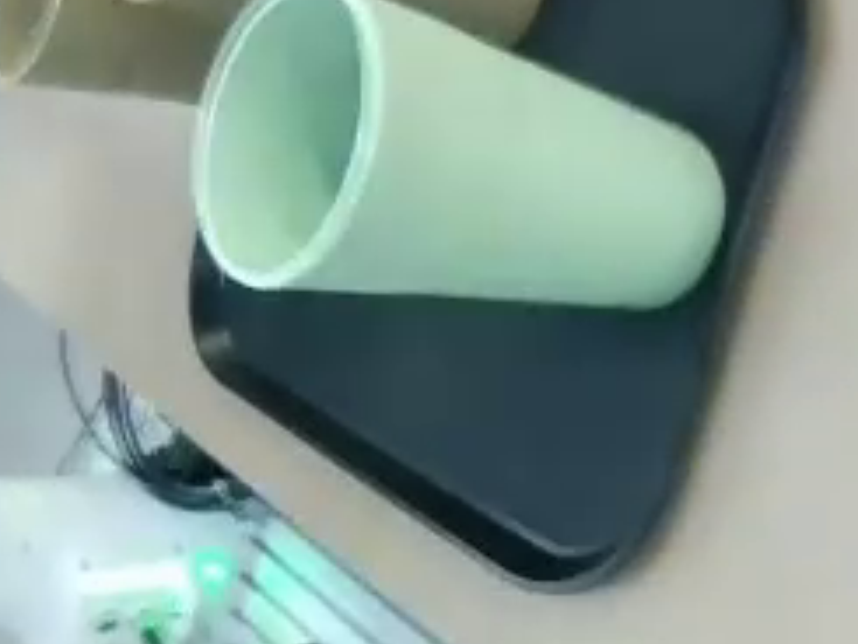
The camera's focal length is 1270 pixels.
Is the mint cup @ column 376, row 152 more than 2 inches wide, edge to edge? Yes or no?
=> Yes
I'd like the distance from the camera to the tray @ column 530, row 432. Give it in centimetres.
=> 48.5 centimetres
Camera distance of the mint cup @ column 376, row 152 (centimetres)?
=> 30.9 centimetres
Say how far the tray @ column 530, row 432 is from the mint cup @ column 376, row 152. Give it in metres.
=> 0.194 metres
